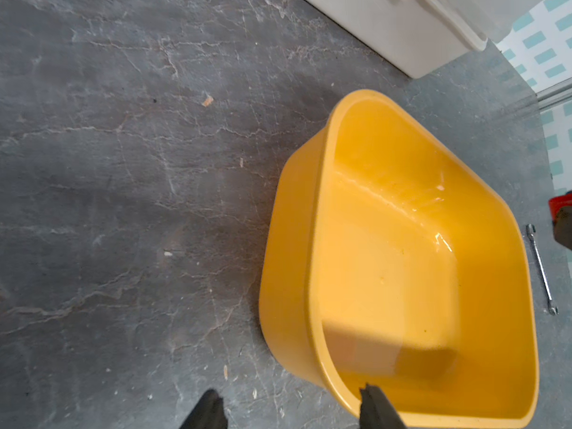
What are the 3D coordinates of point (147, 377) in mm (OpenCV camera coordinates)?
(-64, 71, 143)

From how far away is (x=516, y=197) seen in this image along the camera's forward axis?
19.31 inches

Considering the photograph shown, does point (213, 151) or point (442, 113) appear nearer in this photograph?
point (213, 151)

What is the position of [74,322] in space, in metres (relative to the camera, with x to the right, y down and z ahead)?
(-0.089, 0.043, 0.132)

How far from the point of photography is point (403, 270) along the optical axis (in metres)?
0.27

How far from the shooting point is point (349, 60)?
292 millimetres

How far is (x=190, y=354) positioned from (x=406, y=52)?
311 millimetres

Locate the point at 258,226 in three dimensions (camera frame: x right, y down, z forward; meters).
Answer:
(-0.017, 0.007, 0.197)

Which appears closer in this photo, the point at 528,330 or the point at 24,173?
the point at 24,173

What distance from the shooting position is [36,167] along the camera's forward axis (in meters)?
0.14

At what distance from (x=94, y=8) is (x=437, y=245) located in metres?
0.31

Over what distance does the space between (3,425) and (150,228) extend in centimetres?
8.8

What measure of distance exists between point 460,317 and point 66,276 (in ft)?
1.05

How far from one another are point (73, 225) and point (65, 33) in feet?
0.29

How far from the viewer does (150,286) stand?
0.15m

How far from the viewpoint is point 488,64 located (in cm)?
53.3

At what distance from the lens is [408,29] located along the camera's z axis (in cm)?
28.7

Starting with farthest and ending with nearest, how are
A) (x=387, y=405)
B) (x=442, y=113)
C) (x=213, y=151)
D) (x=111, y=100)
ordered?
(x=442, y=113) → (x=213, y=151) → (x=111, y=100) → (x=387, y=405)

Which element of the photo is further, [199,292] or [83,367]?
[199,292]

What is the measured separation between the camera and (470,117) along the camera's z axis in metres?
0.44

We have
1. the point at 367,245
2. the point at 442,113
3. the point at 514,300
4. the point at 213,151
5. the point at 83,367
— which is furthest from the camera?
the point at 442,113

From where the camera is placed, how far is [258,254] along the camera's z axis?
192mm

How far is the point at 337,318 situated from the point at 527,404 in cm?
16.1
